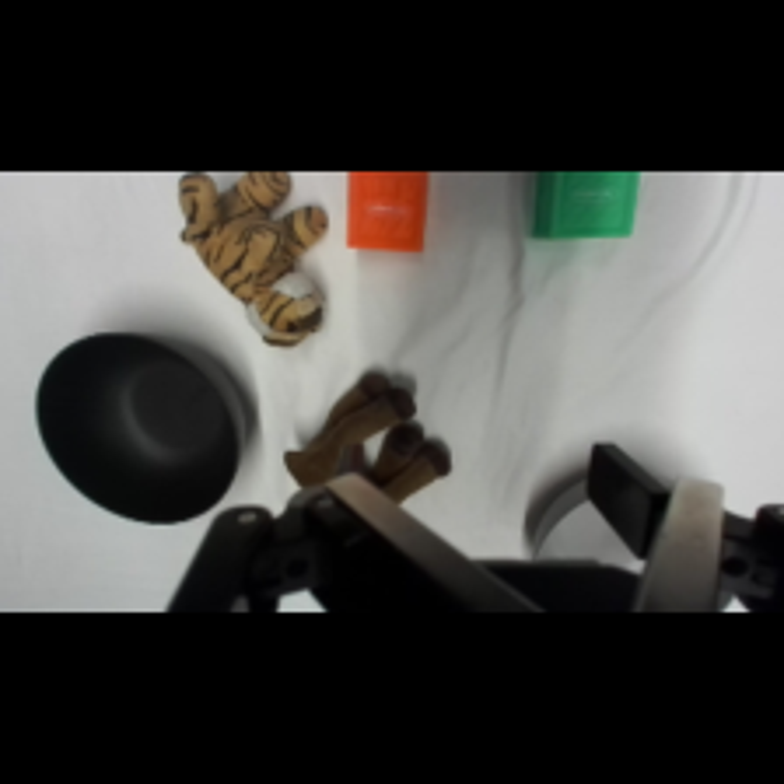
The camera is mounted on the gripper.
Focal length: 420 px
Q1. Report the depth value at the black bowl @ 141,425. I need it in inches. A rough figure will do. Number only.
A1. 17

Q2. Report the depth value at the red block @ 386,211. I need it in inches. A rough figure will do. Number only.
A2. 12

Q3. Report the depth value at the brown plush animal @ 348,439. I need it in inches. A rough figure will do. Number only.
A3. 15

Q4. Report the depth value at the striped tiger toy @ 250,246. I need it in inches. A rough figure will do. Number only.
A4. 12

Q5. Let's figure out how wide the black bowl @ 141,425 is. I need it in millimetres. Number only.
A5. 184

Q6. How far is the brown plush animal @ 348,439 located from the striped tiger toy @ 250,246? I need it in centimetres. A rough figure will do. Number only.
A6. 17

